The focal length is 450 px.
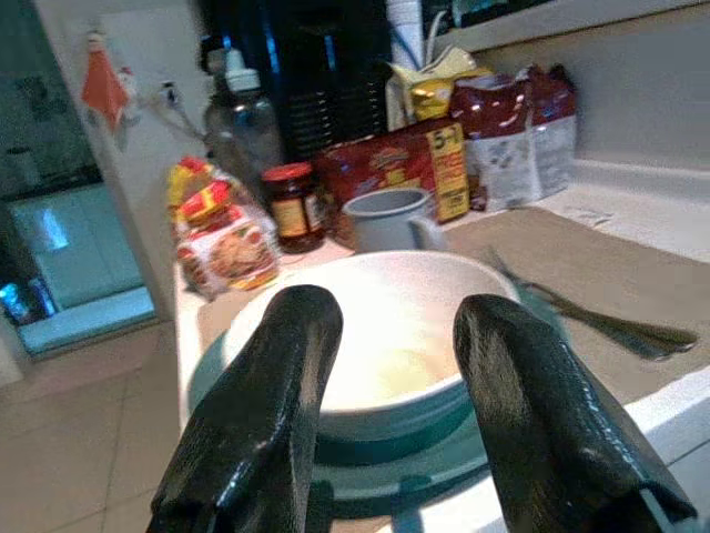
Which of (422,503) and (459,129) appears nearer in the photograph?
(422,503)

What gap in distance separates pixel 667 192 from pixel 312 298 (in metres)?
0.568

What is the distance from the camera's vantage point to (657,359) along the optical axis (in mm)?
283

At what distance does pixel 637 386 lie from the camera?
0.264 m

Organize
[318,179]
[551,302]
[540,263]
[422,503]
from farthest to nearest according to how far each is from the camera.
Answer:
1. [318,179]
2. [540,263]
3. [551,302]
4. [422,503]

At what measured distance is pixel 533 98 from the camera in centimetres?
56.0

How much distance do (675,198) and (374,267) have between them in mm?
409

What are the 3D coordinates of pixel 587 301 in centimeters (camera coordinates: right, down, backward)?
(18.1, 2.7, -35.7)

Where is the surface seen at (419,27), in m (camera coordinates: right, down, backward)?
(0.099, -0.386, -0.725)

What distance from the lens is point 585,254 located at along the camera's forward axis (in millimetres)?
431

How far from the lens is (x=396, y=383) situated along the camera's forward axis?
27.7 cm

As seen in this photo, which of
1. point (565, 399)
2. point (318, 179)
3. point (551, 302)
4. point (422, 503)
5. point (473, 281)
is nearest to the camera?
point (565, 399)

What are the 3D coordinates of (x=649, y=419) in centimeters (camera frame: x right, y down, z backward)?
(15.8, 8.2, -24.4)

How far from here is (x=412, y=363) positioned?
0.285 meters

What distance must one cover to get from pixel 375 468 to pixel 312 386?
160 millimetres

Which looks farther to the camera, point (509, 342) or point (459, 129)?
point (459, 129)

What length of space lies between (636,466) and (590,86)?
2.061 feet

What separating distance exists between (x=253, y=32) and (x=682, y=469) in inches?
25.57

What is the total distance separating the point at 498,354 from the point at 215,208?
0.421 m

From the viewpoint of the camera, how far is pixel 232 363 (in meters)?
0.073

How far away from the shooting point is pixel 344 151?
517mm

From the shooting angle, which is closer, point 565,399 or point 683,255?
point 565,399

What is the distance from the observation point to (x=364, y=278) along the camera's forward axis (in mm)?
314
